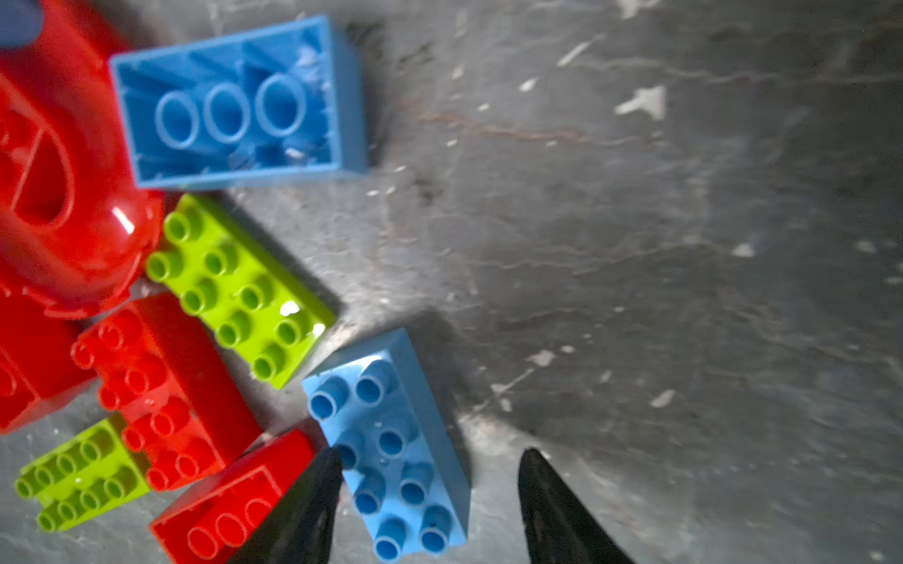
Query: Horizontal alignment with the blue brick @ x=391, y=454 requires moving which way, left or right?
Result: left
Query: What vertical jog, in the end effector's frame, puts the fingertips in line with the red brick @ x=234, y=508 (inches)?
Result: down: 1.4
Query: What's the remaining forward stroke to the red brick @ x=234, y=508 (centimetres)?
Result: 0.8
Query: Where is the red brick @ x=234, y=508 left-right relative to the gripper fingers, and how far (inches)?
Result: left: 2.8
